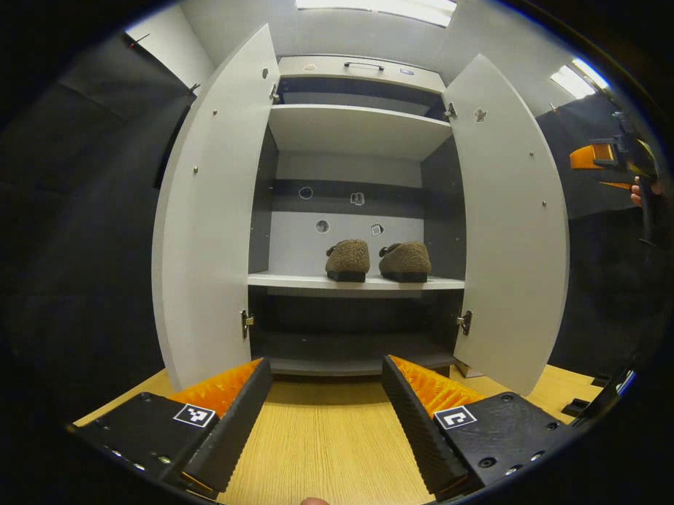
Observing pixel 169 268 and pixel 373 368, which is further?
pixel 373 368

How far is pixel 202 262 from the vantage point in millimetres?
247

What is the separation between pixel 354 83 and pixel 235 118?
413 millimetres

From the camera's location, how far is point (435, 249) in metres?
0.622

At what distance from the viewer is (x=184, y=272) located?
205 millimetres

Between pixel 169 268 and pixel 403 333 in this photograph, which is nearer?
pixel 169 268

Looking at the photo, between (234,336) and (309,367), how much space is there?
189 millimetres

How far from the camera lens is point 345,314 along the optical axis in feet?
2.298

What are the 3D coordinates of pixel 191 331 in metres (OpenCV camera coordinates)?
(-0.162, 0.099, 0.209)

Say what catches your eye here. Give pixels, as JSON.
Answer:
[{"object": "shoe cabinet", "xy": [353, 66]}, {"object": "wooden floor", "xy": [323, 460]}]

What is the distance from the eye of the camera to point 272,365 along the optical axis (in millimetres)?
425

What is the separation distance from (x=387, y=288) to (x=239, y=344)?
294mm

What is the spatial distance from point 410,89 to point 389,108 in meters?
0.118

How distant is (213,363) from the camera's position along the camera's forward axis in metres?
0.250

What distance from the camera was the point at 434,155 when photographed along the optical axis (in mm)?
591

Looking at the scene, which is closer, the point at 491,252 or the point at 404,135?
the point at 491,252

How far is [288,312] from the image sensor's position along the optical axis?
2.266 ft

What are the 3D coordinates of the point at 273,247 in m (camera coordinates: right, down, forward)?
(-0.196, -0.017, 0.702)
